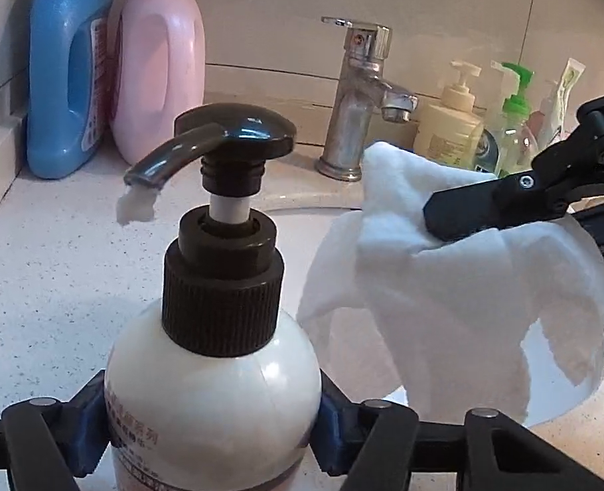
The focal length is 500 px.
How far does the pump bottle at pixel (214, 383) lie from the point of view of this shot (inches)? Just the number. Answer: 3.9
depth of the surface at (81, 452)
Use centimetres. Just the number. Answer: 9.0
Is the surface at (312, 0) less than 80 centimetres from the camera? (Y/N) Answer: Y.
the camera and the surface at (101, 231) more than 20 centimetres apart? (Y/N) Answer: Y.
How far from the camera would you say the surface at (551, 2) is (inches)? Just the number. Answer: 22.6
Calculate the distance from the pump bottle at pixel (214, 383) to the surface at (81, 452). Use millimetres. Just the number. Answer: 33
